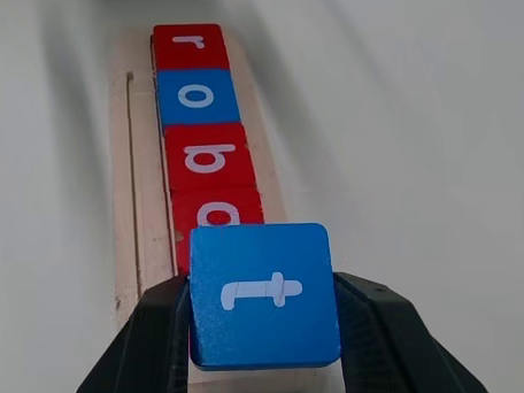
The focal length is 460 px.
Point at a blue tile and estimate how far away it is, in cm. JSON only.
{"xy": [262, 295], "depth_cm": 9.3}
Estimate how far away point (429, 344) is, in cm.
6.9
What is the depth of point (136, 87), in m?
0.19
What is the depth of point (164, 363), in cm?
6.8
